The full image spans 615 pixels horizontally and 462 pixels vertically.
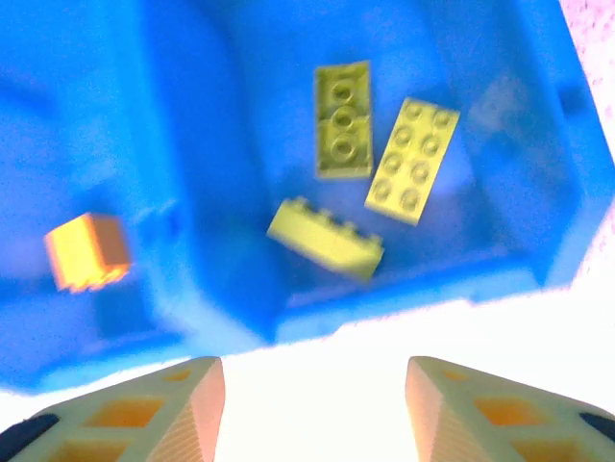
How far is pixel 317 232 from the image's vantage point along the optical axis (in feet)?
0.69

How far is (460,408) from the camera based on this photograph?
0.06m

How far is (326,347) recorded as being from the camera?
9.63 inches

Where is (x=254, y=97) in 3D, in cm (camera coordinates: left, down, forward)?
(3.7, -9.3, 25.4)

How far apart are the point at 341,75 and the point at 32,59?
217 millimetres

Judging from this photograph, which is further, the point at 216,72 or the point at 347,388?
the point at 347,388

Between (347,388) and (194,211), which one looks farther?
(347,388)

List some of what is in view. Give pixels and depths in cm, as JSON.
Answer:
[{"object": "shallow blue plastic bin", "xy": [413, 289], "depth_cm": 18.0}]

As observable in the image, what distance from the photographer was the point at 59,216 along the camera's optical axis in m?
0.27

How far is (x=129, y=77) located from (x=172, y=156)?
39 millimetres

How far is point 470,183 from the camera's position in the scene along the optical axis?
22.0cm

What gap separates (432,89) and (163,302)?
0.632 feet

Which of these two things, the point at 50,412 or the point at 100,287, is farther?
the point at 100,287

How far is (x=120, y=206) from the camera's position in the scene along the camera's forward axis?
27.9cm

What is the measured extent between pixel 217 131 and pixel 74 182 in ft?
0.53

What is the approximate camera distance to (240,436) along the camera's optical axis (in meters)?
0.26

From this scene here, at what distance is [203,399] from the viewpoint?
3.02 inches

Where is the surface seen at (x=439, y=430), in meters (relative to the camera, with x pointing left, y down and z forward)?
(-0.025, 0.038, 0.072)
